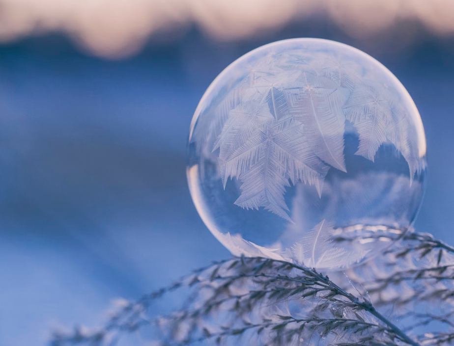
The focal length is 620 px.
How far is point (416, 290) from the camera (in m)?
0.144
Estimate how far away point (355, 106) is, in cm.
12.8
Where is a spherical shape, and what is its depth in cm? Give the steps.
Pixel: (306, 156)
Edges: (188, 140), (424, 172)
Size in pixels = √((424 - 188)² + (172 - 140)²) = 238 px
True size ≈ 5.0 cm
Distance from the camera = focal length × true size / size in pixels = 620 × 5.0 / 238 = 13.0 cm
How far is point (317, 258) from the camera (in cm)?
13.5
